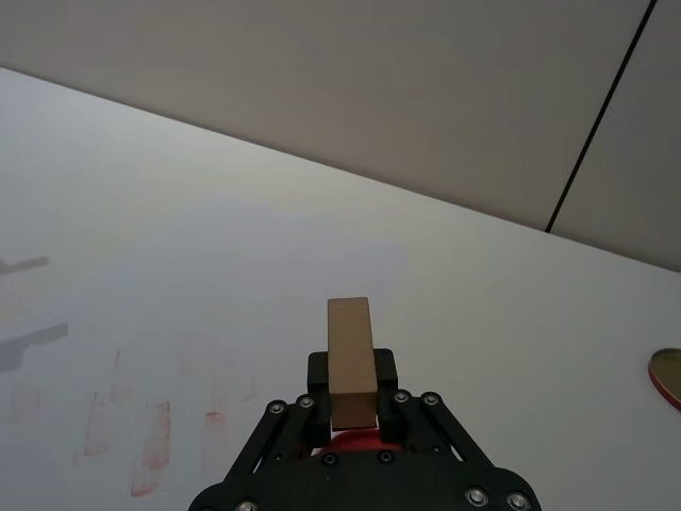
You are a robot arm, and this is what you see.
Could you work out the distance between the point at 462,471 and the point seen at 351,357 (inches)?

Around 2.5 in

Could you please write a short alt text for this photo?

A black robotic gripper holds a small rectangular block above a white surface with faint reddish smudges.

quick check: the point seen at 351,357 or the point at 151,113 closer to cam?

The point seen at 351,357

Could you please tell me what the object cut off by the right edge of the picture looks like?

It looks like a shallow round lid or dish with a red rim and a dull golden inside.

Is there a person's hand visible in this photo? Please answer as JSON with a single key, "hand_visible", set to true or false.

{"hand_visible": false}

